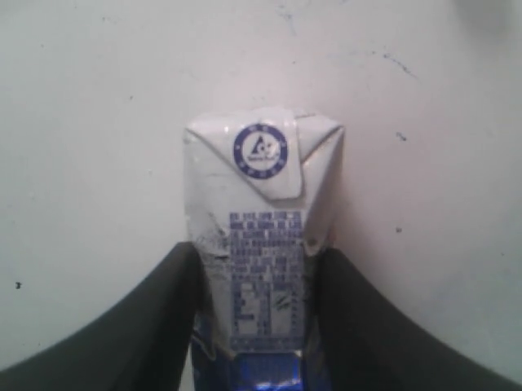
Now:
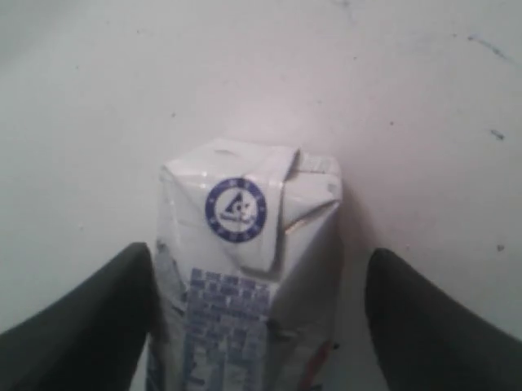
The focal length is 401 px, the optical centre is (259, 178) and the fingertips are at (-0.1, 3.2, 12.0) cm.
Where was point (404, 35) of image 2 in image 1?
[335, 48]
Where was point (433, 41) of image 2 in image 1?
[357, 56]
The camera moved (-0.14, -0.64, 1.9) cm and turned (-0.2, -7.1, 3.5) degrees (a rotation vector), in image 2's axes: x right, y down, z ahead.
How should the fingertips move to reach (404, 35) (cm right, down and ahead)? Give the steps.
Match in image 1: (335, 48)
Lens distortion: small
Without the rotation = (335, 48) rotated by (0.2, 7.1, -3.5) degrees = (380, 36)
Parallax in x = 380 - 404 = -24 px
Pixels from centre = 380 - 259 = 121 px
Depth = (focal length * move right - pixels from centre * move ahead) / parallax = (401 * (-0.14) - 121 * 1.9) / (-24) = (-56.14 - 229.9) / (-24) = -286.04 / (-24) = 11.9 cm
Right of the camera = (x - centre x) * depth / focal length = (404 - 259) * 11.9 / 401 = 4.3 cm
Down from the camera = (y - centre y) * depth / focal length = (35 - 178) * 11.9 / 401 = -4.2 cm
From the fingertips = (right, down, depth) - fingertips = (4.3, -4.2, 11.9) - (-0.1, 3.2, 12.0) = (4.4, -7.4, -0.1) cm
If I closed now, would that point be between the fingertips? no
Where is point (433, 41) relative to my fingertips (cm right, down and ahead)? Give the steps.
Match in image 1: (357, 56)
Lens distortion: small
Without the rotation = (357, 56) rotated by (0.2, 7.1, -3.5) degrees = (404, 42)
Parallax in x = 404 - 433 = -29 px
Pixels from centre = 404 - 259 = 145 px
Depth = (focal length * move right - pixels from centre * move ahead) / parallax = (401 * (-0.14) - 145 * 1.9) / (-29) = (-56.14 - 275.5) / (-29) = -331.64 / (-29) = 11.4 cm
Right of the camera = (x - centre x) * depth / focal length = (433 - 259) * 11.4 / 401 = 4.9 cm
Down from the camera = (y - centre y) * depth / focal length = (41 - 178) * 11.4 / 401 = -3.9 cm
From the fingertips = (right, down, depth) - fingertips = (4.9, -3.9, 11.4) - (-0.1, 3.2, 12.0) = (5.0, -7.1, -0.6) cm
If I closed now, would that point be between the fingertips? no
